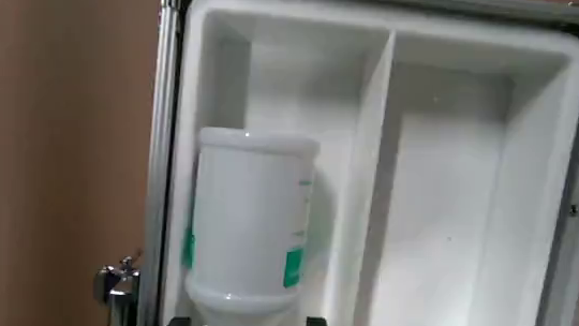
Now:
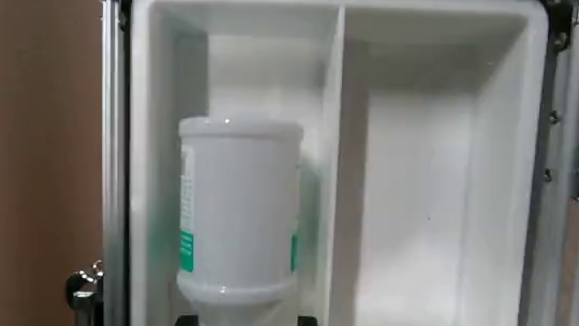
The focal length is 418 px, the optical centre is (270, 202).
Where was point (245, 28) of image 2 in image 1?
[290, 40]
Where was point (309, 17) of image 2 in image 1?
[357, 38]
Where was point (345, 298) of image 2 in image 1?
[362, 309]
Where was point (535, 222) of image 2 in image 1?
[556, 254]
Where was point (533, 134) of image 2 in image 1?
[563, 170]
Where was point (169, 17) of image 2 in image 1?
[220, 26]
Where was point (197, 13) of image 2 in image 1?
[249, 24]
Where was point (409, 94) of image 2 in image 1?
[442, 117]
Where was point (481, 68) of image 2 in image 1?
[515, 98]
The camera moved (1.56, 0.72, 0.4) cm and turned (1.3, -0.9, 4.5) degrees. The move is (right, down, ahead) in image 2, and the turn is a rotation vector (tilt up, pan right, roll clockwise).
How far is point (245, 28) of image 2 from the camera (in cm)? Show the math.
Same point in image 1: (290, 40)
Lens distortion: small
With the camera's turn undone = (290, 40) rotated by (-1.3, 0.9, -4.5) degrees = (284, 49)
Parallax in x = 284 - 245 = 39 px
Pixels from centre = 284 - 270 = 14 px
Depth = (focal length * move right - pixels from centre * move ahead) / parallax = (418 * 1.56 - 14 * 0.4) / 39 = (652.08 - 5.6) / 39 = 646.48 / 39 = 16.6 cm
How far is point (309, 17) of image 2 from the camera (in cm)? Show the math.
Same point in image 1: (357, 38)
Lens distortion: small
With the camera's turn undone = (357, 38) rotated by (-1.3, 0.9, -4.5) degrees = (350, 42)
Parallax in x = 350 - 309 = 41 px
Pixels from centre = 350 - 270 = 80 px
Depth = (focal length * move right - pixels from centre * move ahead) / parallax = (418 * 1.56 - 80 * 0.4) / 41 = (652.08 - 32) / 41 = 620.08 / 41 = 15.1 cm
